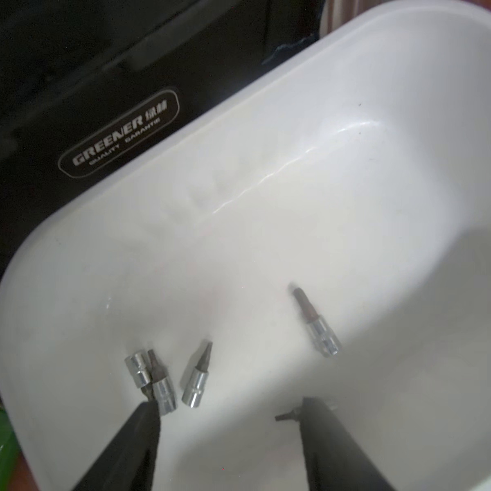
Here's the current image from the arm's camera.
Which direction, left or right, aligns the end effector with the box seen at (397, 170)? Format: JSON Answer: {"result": "right"}
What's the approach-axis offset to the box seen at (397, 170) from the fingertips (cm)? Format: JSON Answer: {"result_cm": 11.0}
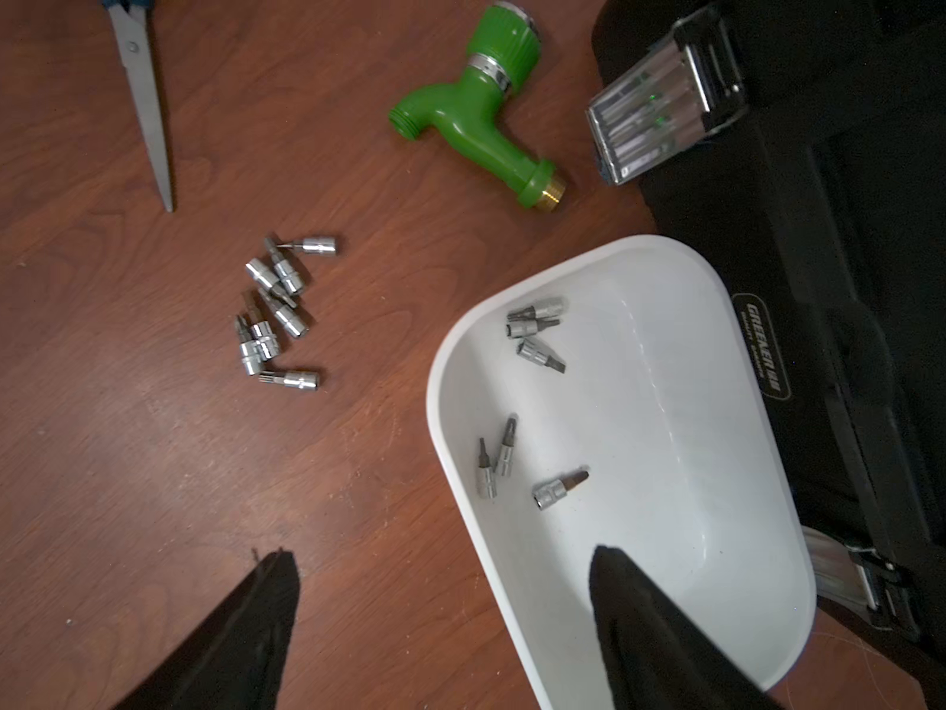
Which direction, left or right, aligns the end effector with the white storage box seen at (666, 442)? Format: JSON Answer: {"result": "right"}
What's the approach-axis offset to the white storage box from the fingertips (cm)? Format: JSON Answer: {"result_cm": 15.2}
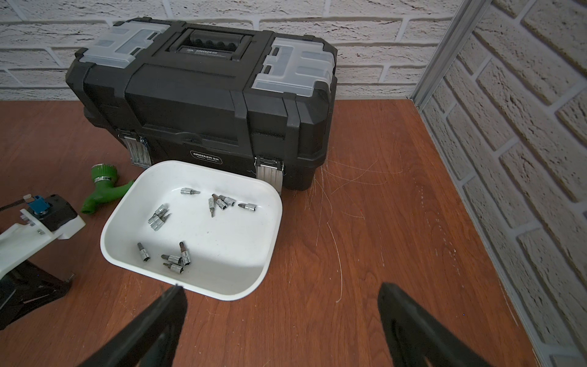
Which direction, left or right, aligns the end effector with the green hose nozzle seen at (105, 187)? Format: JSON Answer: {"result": "left"}
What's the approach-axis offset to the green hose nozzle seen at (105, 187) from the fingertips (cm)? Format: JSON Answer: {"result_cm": 26.3}
